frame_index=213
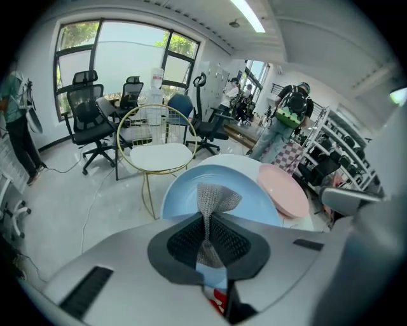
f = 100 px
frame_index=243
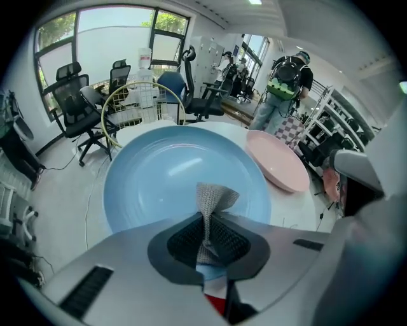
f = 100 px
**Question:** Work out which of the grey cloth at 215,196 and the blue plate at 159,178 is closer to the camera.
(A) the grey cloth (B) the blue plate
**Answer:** A

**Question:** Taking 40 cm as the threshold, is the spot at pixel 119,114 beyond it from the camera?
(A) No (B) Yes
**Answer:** B

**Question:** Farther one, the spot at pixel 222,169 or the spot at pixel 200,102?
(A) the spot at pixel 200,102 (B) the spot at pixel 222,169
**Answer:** A

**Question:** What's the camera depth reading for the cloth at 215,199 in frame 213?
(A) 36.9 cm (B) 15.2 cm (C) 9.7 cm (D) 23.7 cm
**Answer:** C

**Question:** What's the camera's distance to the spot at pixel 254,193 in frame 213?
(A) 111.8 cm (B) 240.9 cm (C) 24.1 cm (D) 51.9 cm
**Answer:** C

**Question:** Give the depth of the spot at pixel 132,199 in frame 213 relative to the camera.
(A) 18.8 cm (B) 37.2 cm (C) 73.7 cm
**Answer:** C

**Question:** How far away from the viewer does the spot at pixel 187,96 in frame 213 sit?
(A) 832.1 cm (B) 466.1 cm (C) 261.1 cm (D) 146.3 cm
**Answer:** D

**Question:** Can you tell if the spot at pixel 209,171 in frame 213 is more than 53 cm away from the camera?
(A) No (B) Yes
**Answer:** A

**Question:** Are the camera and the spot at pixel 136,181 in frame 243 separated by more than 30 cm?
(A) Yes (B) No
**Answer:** B

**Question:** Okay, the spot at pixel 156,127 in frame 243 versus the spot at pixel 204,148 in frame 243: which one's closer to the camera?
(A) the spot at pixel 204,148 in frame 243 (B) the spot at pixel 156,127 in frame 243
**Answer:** A

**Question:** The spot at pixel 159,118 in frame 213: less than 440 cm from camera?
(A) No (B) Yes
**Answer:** B

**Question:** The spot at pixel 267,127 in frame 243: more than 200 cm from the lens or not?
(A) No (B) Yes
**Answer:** A

